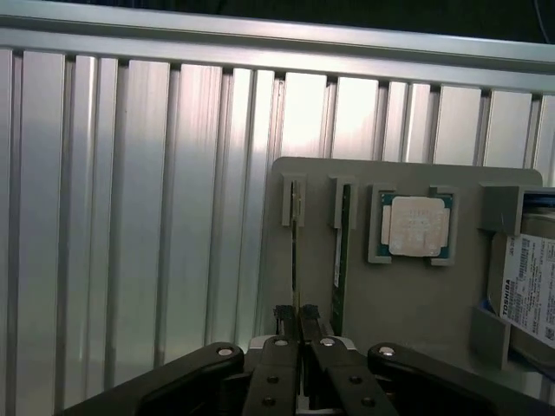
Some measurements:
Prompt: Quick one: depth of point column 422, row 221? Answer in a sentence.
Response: The camera is separated from point column 422, row 221 by 24.7 centimeters.

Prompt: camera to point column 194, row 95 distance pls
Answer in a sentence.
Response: The range from the camera to point column 194, row 95 is 26.1 centimeters.

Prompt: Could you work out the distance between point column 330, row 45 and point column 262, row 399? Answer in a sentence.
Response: The distance of point column 330, row 45 from point column 262, row 399 is about 25.2 centimeters.

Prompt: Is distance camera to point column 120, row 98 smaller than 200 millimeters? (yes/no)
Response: No.

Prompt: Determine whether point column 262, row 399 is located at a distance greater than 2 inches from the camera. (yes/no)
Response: Yes.

